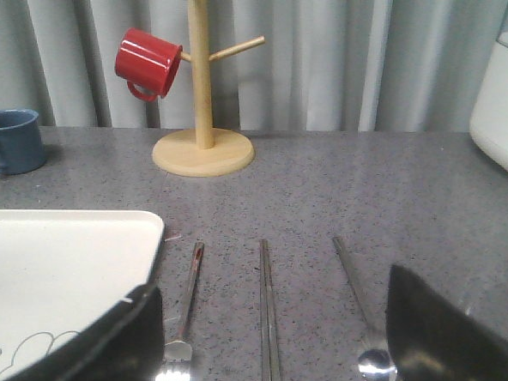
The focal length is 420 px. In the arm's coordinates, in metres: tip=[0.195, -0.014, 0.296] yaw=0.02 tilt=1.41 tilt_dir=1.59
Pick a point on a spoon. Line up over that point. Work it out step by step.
Spoon: pixel (377, 368)
Spot straight below the gripper: below the image
Offset right in the image: about 0.073 m
Offset up in the image: about 0.131 m
Image right, in the arm's axes = (cos(yaw), sin(yaw)) = (cos(0.02), sin(0.02)) = (1.000, 0.020)
Image up, in the arm's axes = (-sin(yaw), cos(yaw)) = (-0.020, 1.000)
Move = offset right * image right + offset up * image up = 0.073 * (1.000, 0.020) + 0.131 * (-0.020, 1.000) = (0.070, 0.132) m
New position = tip + move = (0.195, -0.014) + (0.070, 0.132) = (0.265, 0.118) m
Length of the move = sqrt(0.070^2 + 0.132^2) = 0.149 m
Lined up before moving (within 0.02 m)? 0.149 >= 0.02, so no
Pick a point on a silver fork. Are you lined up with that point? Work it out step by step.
Silver fork: pixel (173, 375)
Spot straight below the gripper: below the image
Offset right in the image: about -0.080 m
Offset up in the image: about 0.120 m
Image right, in the arm's axes = (cos(yaw), sin(yaw)) = (cos(0.02), sin(0.02)) = (1.000, 0.020)
Image up, in the arm's axes = (-sin(yaw), cos(yaw)) = (-0.020, 1.000)
Move = offset right * image right + offset up * image up = -0.080 * (1.000, 0.020) + 0.120 * (-0.020, 1.000) = (-0.082, 0.118) m
New position = tip + move = (0.195, -0.014) + (-0.082, 0.118) = (0.113, 0.104) m
Length of the move = sqrt((-0.082)^2 + 0.118^2) = 0.144 m
Lined up (within 0.02 m)? 0.144 >= 0.02, so no
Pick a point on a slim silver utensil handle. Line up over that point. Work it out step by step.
Slim silver utensil handle: pixel (198, 248)
Spot straight below the gripper: below the image
Offset right in the image: about -0.083 m
Offset up in the image: about 0.267 m
Image right, in the arm's axes = (cos(yaw), sin(yaw)) = (cos(0.02), sin(0.02)) = (1.000, 0.020)
Image up, in the arm's axes = (-sin(yaw), cos(yaw)) = (-0.020, 1.000)
Move = offset right * image right + offset up * image up = -0.083 * (1.000, 0.020) + 0.267 * (-0.020, 1.000) = (-0.088, 0.265) m
New position = tip + move = (0.195, -0.014) + (-0.088, 0.265) = (0.107, 0.251) m
Length of the move = sqrt((-0.088)^2 + 0.265^2) = 0.279 m
Lined up before moving (within 0.02 m)? 0.279 >= 0.02, so no
